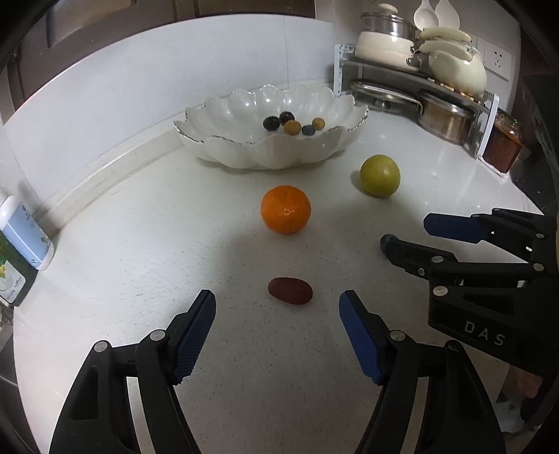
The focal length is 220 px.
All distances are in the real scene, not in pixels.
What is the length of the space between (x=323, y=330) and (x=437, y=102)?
1.644 ft

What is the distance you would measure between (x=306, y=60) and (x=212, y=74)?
0.26 metres

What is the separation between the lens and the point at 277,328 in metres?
0.14

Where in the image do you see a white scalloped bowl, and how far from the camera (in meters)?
[223, 153], 0.216 meters

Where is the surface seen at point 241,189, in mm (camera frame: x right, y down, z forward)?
(-42, -56, 249)

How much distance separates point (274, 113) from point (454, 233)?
0.37m

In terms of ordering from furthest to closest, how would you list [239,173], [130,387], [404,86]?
[404,86] → [239,173] → [130,387]

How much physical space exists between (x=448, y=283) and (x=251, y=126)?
1.245 feet

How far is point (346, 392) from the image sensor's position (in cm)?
11.0

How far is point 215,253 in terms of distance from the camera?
192mm

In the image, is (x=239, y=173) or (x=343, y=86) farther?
(x=343, y=86)

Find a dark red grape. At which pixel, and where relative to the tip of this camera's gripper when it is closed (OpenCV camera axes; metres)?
[289, 290], offset (0.009, 0.004, 0.019)

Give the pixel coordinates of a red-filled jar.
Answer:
(503, 147)

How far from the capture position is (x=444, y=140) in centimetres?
35.3

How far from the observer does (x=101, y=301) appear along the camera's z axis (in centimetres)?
16.0

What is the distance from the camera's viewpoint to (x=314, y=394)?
0.11 metres

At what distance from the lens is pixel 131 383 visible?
0.366 ft

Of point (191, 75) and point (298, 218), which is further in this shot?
point (191, 75)

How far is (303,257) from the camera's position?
183mm

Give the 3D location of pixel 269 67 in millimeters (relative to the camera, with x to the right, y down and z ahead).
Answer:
(-19, -376, 370)

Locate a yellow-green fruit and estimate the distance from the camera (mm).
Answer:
(380, 176), 202 mm
